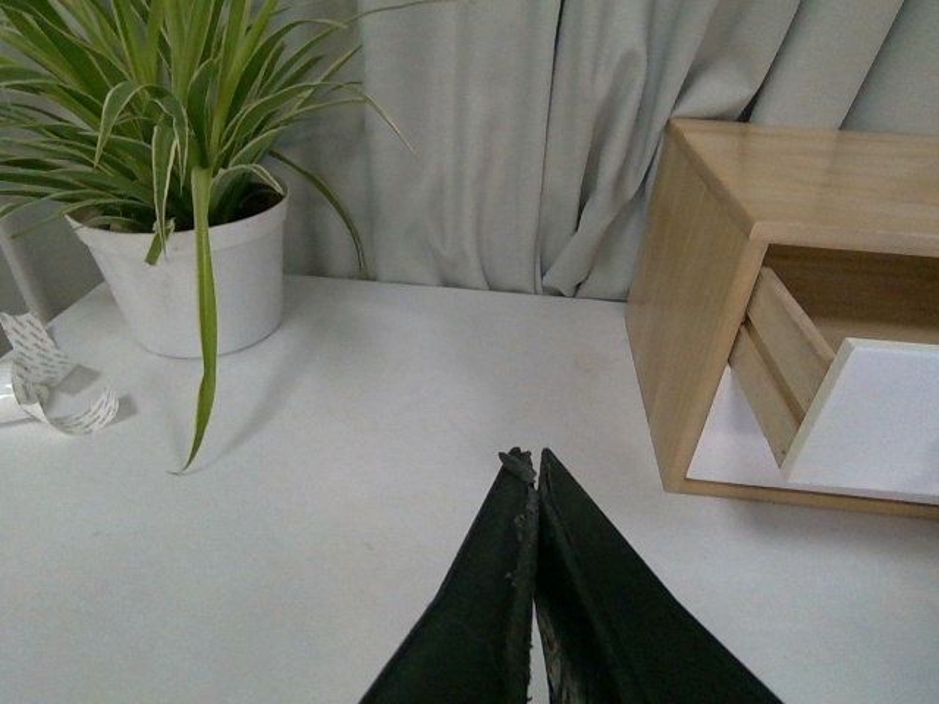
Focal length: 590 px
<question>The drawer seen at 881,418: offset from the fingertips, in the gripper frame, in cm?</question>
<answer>It's 16.4 centimeters right, 7.7 centimeters down and 12.1 centimeters forward in the gripper's frame.</answer>
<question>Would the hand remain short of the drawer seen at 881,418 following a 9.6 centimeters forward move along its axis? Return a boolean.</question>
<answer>True</answer>
